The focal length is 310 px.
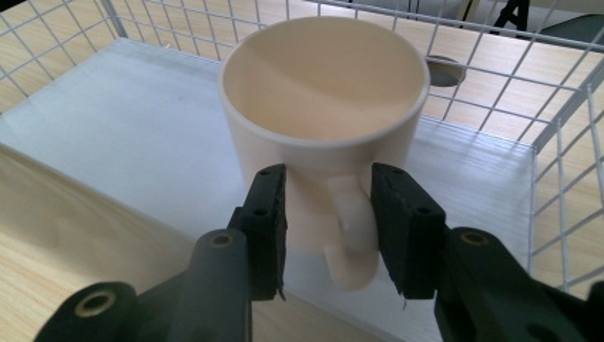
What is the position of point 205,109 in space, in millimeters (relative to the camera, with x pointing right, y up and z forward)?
(-77, 49, 248)

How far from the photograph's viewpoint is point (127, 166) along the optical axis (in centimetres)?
21.5

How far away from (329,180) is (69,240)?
0.193 m

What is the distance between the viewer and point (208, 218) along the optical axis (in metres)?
0.186

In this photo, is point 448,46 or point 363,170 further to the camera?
point 448,46

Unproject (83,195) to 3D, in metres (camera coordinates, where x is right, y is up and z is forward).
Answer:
(-0.157, -0.018, 0.221)

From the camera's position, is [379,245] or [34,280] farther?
[34,280]

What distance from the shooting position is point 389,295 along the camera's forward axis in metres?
0.154

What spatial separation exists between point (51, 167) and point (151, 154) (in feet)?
0.238

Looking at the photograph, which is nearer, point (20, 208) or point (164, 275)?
point (164, 275)

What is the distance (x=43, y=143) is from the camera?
0.767 feet

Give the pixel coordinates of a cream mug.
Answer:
[324,91]

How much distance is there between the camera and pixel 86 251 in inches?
7.64

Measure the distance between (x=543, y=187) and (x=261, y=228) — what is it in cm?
20.5

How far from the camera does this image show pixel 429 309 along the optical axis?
14.9 cm

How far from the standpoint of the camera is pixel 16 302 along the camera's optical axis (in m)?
0.177

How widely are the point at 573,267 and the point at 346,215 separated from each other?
0.558 feet

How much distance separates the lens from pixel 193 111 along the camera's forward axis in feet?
0.810
